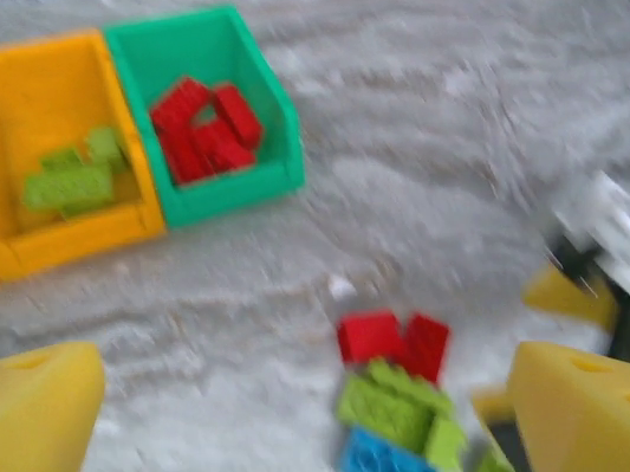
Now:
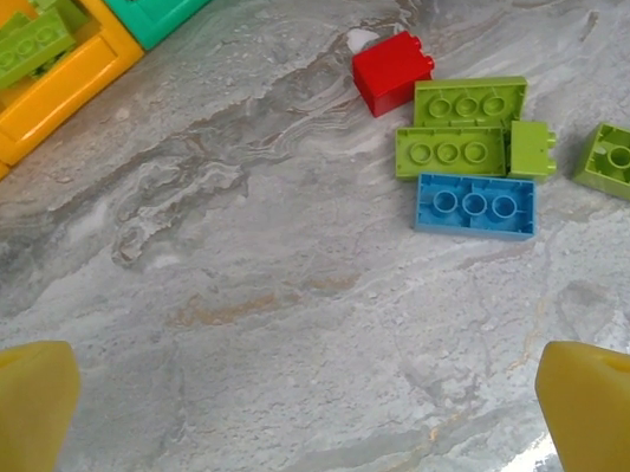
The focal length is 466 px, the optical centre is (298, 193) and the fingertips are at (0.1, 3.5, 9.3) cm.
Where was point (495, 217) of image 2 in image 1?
out of view
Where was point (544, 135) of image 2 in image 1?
[457, 436]
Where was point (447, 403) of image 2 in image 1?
out of view
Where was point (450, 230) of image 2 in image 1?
out of view
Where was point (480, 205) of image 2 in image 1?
out of view
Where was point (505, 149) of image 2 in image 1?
[425, 428]
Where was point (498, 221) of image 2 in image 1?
out of view
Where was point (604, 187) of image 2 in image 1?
out of view
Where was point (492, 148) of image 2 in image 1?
[415, 422]
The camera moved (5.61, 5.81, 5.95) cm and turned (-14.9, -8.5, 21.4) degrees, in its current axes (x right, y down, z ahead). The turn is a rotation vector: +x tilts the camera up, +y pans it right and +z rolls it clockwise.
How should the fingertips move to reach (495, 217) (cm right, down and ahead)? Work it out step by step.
Same point in image 1: out of view, so can't triangulate
Depth by eye ≈ 25.9 cm
Right of the camera = (x - centre x) * depth / focal length = (495 - 298) * 25.9 / 466 = 10.9 cm
Down from the camera = (y - centre y) * depth / focal length = (217 - 193) * 25.9 / 466 = 1.3 cm
From the fingertips = (right, down, depth) - fingertips = (10.9, 1.3, 25.9) - (0.1, 3.5, 9.3) = (10.8, -2.2, 16.6) cm
Between the fingers? no
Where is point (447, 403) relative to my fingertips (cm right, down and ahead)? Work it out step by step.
Same point in image 1: out of view, so can't triangulate
Depth by eye ≈ 25.7 cm
Right of the camera = (x - centre x) * depth / focal length = (447 - 298) * 25.7 / 466 = 8.2 cm
Down from the camera = (y - centre y) * depth / focal length = (403 - 193) * 25.7 / 466 = 11.6 cm
From the fingertips = (right, down, depth) - fingertips = (8.2, 11.6, 25.7) - (0.1, 3.5, 9.3) = (8.1, 8.1, 16.4) cm
Between the fingers? no
